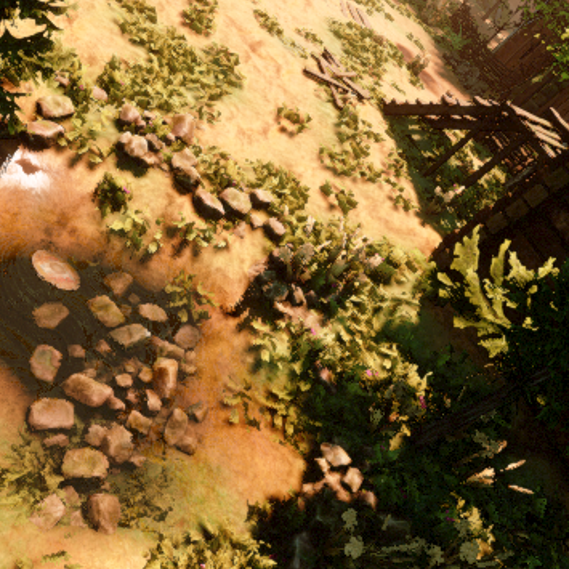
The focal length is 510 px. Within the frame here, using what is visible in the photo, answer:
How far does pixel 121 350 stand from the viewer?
6890mm

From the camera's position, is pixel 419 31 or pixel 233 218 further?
pixel 419 31

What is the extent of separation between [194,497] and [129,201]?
451 cm

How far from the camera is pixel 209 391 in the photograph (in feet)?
24.2

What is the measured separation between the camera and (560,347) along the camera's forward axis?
5915 millimetres

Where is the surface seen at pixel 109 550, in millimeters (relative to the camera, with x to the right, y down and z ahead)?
(-1864, 2823, 5170)

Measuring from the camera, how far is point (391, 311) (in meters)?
9.38

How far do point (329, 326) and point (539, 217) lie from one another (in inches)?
160

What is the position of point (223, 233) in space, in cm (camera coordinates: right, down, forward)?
(-111, -89, 883)

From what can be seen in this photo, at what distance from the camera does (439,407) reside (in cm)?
882

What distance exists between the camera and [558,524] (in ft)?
27.1

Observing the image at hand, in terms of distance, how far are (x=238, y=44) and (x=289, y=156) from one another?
126 inches

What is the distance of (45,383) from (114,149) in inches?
160

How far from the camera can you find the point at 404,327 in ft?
30.6

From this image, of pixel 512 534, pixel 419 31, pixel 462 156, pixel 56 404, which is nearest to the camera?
pixel 56 404

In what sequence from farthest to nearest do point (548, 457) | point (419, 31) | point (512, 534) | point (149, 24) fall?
point (419, 31), point (149, 24), point (548, 457), point (512, 534)

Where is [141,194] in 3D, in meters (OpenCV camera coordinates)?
(-2.34, -1.45, 8.04)

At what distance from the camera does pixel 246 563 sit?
5.97m

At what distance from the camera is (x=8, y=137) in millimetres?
6979

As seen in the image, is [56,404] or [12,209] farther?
[12,209]

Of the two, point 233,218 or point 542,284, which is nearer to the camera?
point 542,284

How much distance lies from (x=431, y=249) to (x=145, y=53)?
268 inches

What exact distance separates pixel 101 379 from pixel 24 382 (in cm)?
99
